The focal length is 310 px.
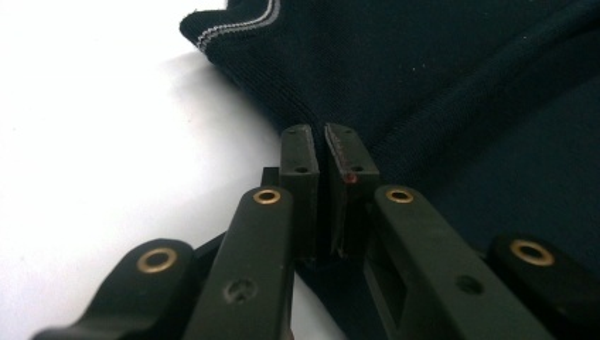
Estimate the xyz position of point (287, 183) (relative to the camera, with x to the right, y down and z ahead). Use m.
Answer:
(-0.003, 0.004, 0.085)

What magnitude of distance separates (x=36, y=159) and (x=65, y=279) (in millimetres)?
58

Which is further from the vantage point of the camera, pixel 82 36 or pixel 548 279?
pixel 82 36

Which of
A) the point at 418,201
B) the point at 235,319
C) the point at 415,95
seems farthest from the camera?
the point at 415,95

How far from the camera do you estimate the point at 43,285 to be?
0.338ft

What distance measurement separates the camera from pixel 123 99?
151 millimetres

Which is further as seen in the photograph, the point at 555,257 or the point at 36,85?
the point at 36,85

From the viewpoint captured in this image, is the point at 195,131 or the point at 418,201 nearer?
the point at 418,201

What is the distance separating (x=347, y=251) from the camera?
0.305 ft

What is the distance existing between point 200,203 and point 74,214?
48mm

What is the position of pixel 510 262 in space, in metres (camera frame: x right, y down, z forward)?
(0.042, 0.019, 0.060)

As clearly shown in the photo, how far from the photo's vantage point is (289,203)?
76mm

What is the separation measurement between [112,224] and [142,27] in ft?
0.41

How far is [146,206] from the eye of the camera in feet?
0.41

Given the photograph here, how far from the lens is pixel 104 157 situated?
13.3 cm

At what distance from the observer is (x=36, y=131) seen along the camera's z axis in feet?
0.45

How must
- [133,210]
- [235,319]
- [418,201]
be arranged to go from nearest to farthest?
[235,319]
[418,201]
[133,210]

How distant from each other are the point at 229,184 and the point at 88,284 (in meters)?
0.06

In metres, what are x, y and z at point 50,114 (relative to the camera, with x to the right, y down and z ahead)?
(-0.116, -0.026, 0.141)

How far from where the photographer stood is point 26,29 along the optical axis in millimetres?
168

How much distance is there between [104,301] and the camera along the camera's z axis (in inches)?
2.06

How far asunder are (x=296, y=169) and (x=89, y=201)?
91 mm
